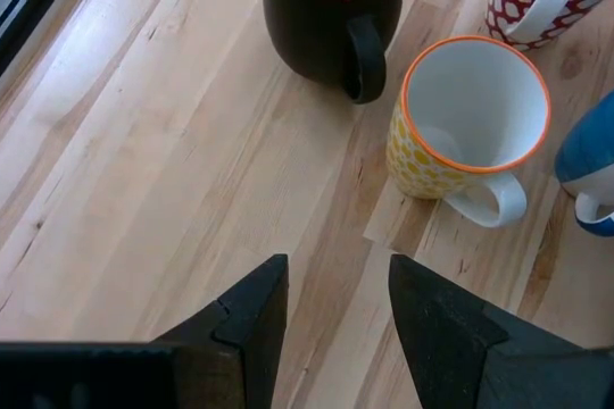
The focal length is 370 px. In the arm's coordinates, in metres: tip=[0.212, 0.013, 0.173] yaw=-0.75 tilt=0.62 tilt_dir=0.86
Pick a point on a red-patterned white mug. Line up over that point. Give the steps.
Red-patterned white mug: at (527, 22)
Spot straight below the gripper: (331, 295)
Gap right in the image: about 0.140 m
Gap up in the image: about 0.184 m
Image right, in the arm's axes = (cos(yaw), sin(yaw)) = (cos(-0.75), sin(-0.75)) = (0.732, -0.682)
Image up, in the arm's axes = (-sin(yaw), cos(yaw)) = (0.682, 0.732)
Move = gap right * image right + gap up * image up = 0.140 * (0.732, -0.682) + 0.184 * (0.682, 0.732) = (0.228, 0.039) m
Goal = tip + move = (0.212, 0.013) + (0.228, 0.039) = (0.440, 0.052) m
Length of the move = sqrt(0.228^2 + 0.039^2) = 0.231 m
Already lined up (within 0.02 m)? 0.231 >= 0.02, so no
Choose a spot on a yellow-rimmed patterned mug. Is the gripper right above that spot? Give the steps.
Yellow-rimmed patterned mug: at (471, 118)
Spot straight below the gripper: (331, 295)
Gap right in the image: about 0.105 m
Gap up in the image: about 0.125 m
Image right, in the arm's axes = (cos(yaw), sin(yaw)) = (cos(-0.75), sin(-0.75)) = (0.732, -0.682)
Image up, in the arm's axes = (-sin(yaw), cos(yaw)) = (0.682, 0.732)
Move = gap right * image right + gap up * image up = 0.105 * (0.732, -0.682) + 0.125 * (0.682, 0.732) = (0.162, 0.020) m
Goal = tip + move = (0.212, 0.013) + (0.162, 0.020) = (0.374, 0.033) m
Length of the move = sqrt(0.162^2 + 0.020^2) = 0.163 m
Lined up (within 0.02 m)? 0.163 >= 0.02, so no
